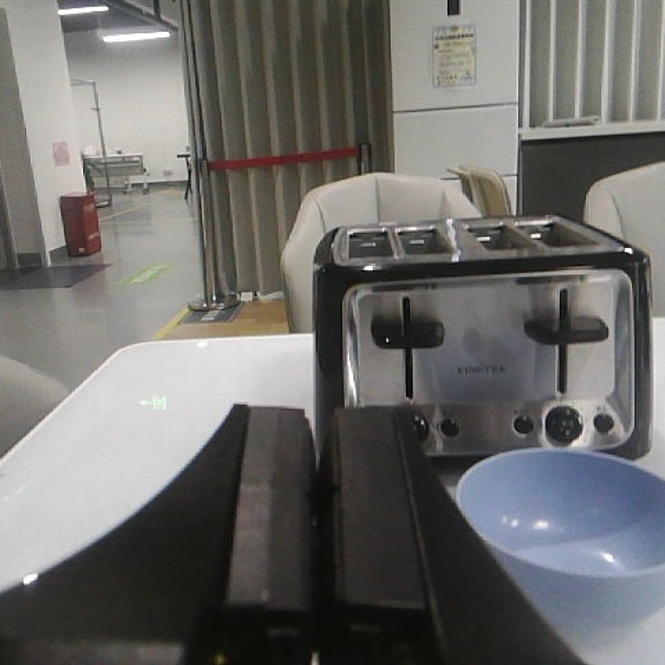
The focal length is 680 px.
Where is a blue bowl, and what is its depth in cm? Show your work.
Pixel: (578, 534)
Edge pixels: (528, 451), (659, 609)
Span in pixels = √((659 − 528)² + (609 − 451)²) = 205 px
True span ≈ 12.9 cm
Depth = focal length × true span ÷ span in pixels = 680 × 12.9 ÷ 205 = 42.8 cm
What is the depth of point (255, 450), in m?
0.10
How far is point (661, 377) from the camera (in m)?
0.73
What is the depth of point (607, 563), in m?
0.42
